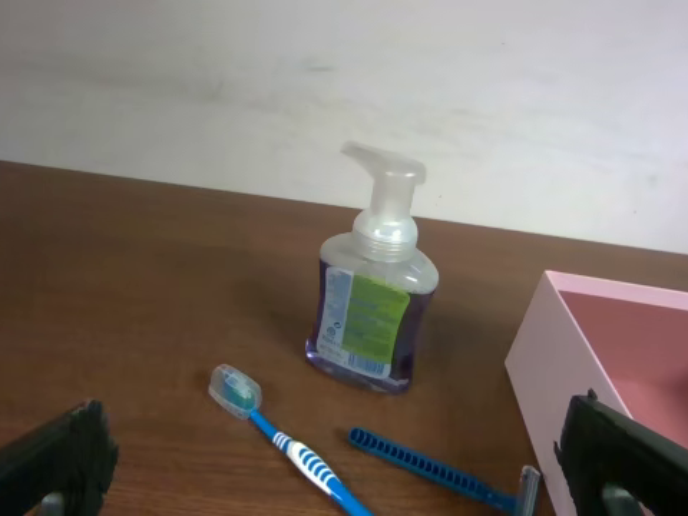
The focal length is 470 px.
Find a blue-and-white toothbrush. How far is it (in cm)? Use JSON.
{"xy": [235, 393], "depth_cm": 29.9}
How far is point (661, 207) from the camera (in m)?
0.623
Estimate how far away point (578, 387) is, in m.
0.270
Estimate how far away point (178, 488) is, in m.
0.256
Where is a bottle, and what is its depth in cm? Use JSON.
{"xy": [379, 277], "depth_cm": 29.2}
